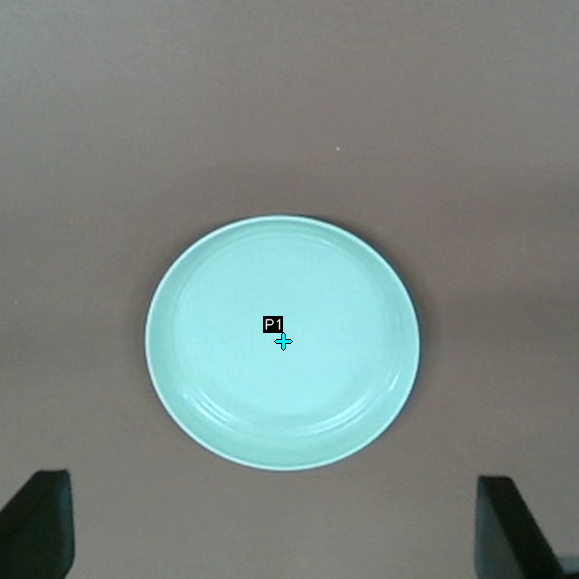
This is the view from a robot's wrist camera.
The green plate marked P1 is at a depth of 51.9 cm.
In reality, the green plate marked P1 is 19.9 cm wide.
